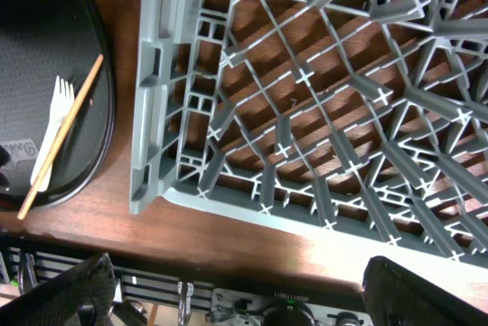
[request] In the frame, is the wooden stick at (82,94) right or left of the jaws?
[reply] Left.
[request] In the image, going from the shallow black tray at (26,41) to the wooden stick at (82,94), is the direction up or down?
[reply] Down.
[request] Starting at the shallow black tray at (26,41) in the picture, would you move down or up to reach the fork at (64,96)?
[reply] Down.
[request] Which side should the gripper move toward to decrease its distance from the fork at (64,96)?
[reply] Left.
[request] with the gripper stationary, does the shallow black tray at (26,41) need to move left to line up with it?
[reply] No.
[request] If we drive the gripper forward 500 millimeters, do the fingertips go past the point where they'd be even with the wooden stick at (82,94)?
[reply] Yes.
